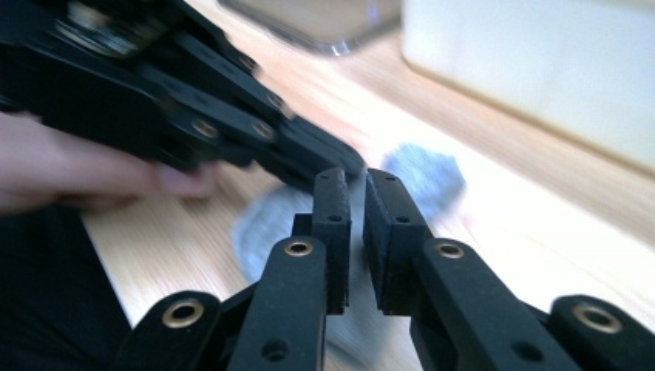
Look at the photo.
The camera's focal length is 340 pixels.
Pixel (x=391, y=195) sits 8 cm from the camera.
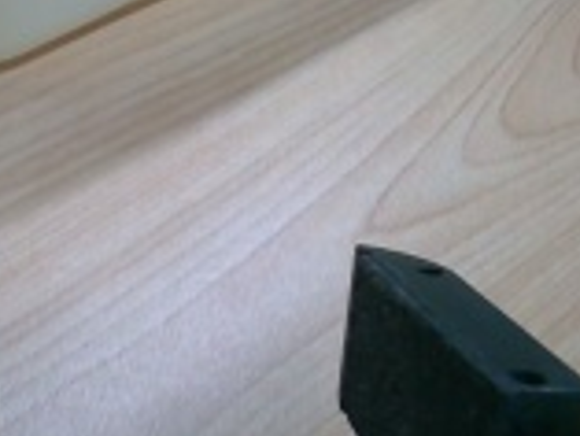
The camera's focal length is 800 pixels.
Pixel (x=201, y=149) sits 18 cm from the camera.
